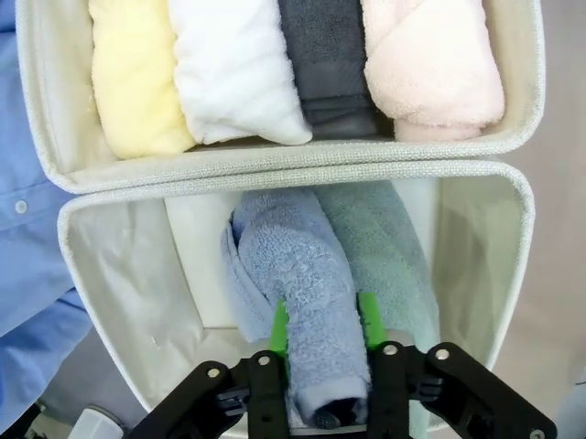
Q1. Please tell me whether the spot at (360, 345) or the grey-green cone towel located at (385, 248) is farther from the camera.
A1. The grey-green cone towel located at (385, 248).

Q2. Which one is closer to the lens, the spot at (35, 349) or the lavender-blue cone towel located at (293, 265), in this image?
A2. The lavender-blue cone towel located at (293, 265).

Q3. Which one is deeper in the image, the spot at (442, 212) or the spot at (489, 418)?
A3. The spot at (442, 212).

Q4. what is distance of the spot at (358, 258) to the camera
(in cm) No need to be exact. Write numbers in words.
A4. Twenty-one centimetres.

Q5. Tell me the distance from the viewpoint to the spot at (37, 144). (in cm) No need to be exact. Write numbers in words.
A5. Fifteen centimetres.

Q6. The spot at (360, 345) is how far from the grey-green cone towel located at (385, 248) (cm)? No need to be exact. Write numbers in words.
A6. Twelve centimetres.

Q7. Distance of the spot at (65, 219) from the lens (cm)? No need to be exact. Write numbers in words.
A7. Seventeen centimetres.

